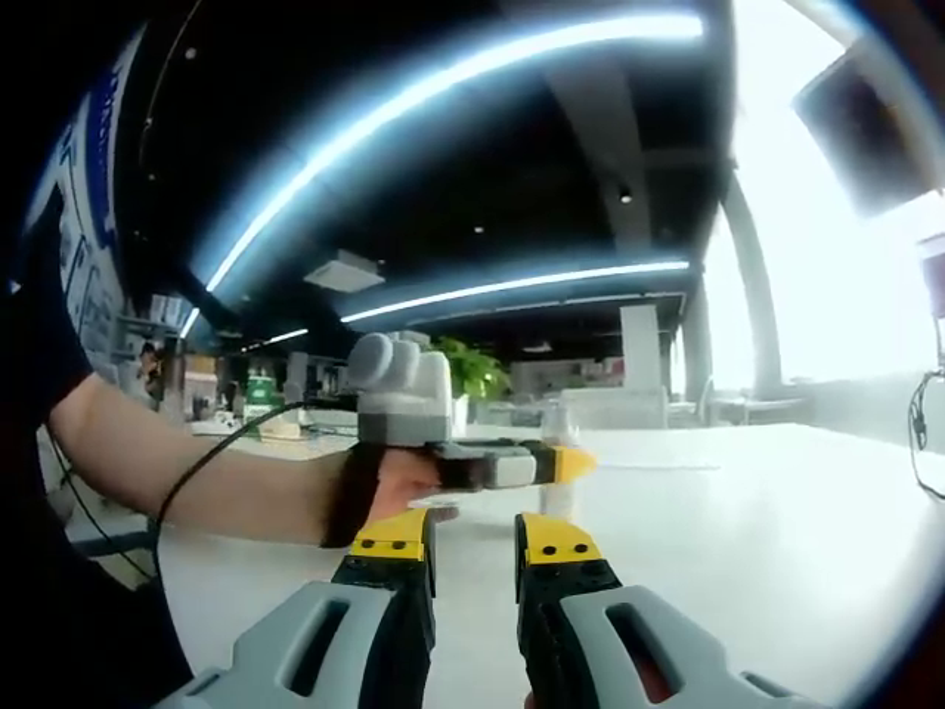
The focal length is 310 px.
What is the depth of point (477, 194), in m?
2.60
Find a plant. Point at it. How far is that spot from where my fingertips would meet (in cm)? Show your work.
Where the fingertips would meet: pixel (513, 493), depth ≈ 12.8 cm
Plant: pixel (480, 377), depth ≈ 99.0 cm
Ahead = object depth - fingertip depth = 99.0 - 12.8 = 86.2 cm
Right of the fingertips ≈ -3.4 cm
Down from the fingertips ≈ -1.6 cm
Distance = √(ahead² + right² + down²) = √(86.2² + (-3.4)² + (-1.6)²) = 86.3 cm
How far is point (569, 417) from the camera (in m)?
0.27
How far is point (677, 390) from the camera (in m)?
4.61
